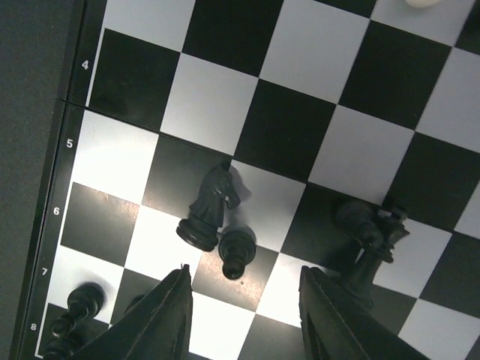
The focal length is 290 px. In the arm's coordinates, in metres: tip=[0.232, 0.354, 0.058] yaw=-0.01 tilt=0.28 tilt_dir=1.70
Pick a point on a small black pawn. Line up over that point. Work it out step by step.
Small black pawn: pixel (237, 249)
Going straight down, the gripper lands at: (246, 268)
Error right in the image ≈ -0.004 m
Error up in the image ≈ 0.003 m
Image right, in the arm's axes = (cos(yaw), sin(yaw)) = (cos(-0.01), sin(-0.01)) = (1.000, -0.010)
Image up, in the arm's axes = (-sin(yaw), cos(yaw)) = (0.010, 1.000)
Move = error right × image right + error up × image up = -0.004 × (1.000, -0.010) + 0.003 × (0.010, 1.000) = (-0.004, 0.003) m
New position = tip + move = (0.232, 0.354) + (-0.004, 0.003) = (0.228, 0.357) m
Length of the move = √((-0.004)² + 0.003²) = 0.005 m
Already lined up (within 0.02 m)? 0.005 < 0.02, so yes
